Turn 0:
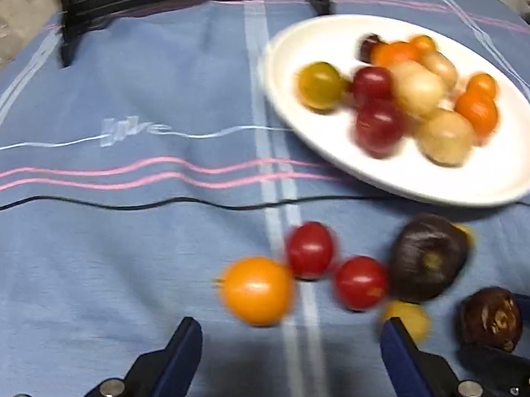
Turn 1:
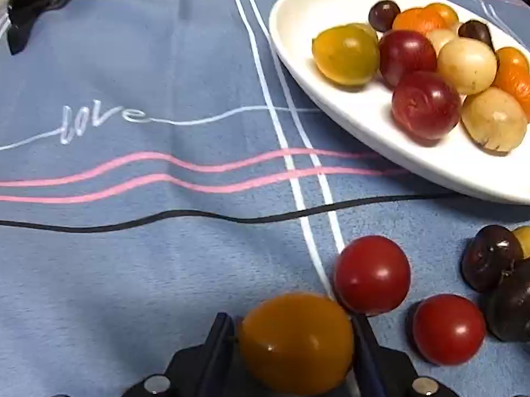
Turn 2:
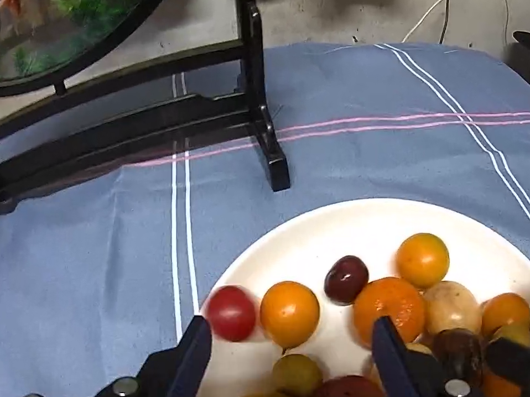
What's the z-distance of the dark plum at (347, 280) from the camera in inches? 8.1 inches
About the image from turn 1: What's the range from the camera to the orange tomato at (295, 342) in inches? 3.9 inches
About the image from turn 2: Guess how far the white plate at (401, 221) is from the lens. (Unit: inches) 9.3 inches
